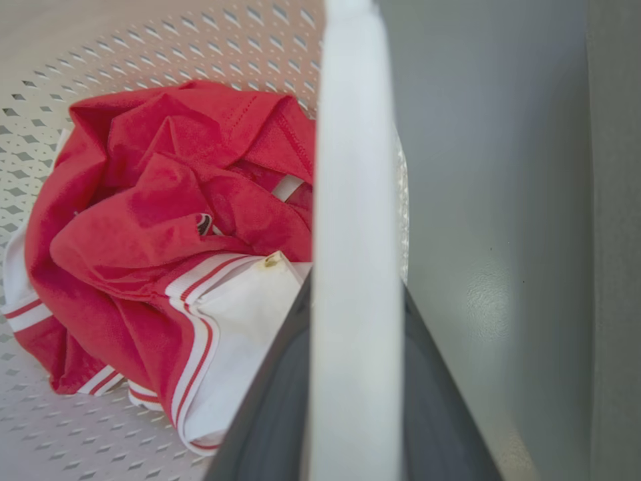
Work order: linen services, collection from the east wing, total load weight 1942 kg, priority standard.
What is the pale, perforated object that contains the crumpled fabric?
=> A laundry basket
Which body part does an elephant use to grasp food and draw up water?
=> An elephant uses its trunk to grasp food and draw up water.
How far is the surface at [13, 77] from me, looking through this camera in cm? Format: JSON
=> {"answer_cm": 18.2}
camera to the clothes @ [164, 227] distance pls
(Unit: cm) Format: JSON
=> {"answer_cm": 14.2}
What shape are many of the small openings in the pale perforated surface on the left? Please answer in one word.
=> Diamond
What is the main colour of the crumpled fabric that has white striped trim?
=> The fabric is mainly red.
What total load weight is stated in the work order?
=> 1942 kg
What is the depth value of the surface at [65, 218] in cm? Format: JSON
=> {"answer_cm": 16.7}
Find the depth of the surface at [236, 254]. (Unit: cm) Format: JSON
=> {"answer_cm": 16.2}
